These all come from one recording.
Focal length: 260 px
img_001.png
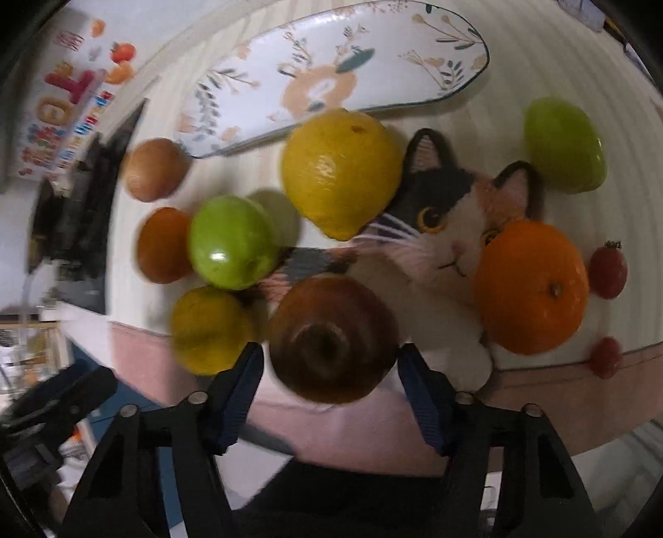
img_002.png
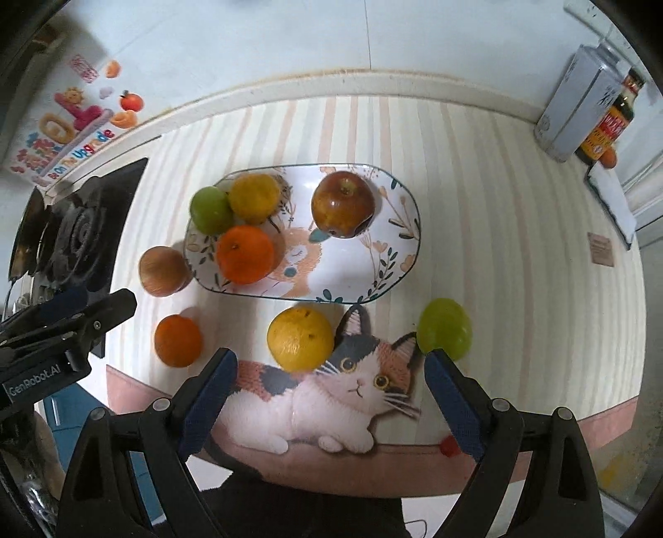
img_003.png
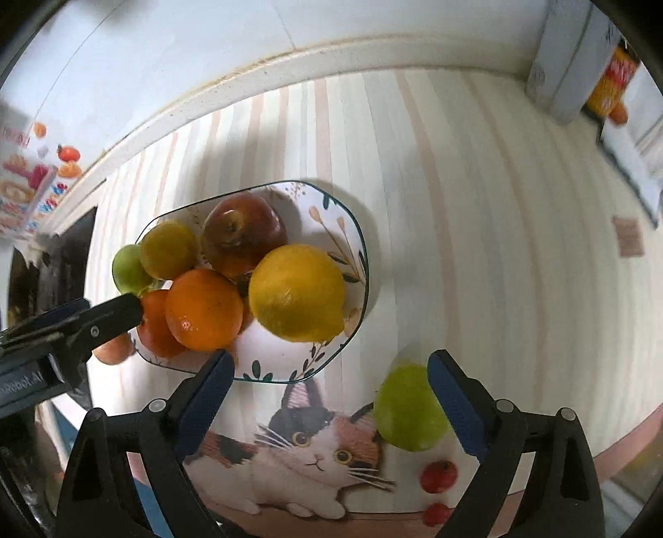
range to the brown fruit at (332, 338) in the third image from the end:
95 mm
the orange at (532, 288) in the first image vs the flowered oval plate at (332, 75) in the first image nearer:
The orange
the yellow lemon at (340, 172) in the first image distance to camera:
100 mm
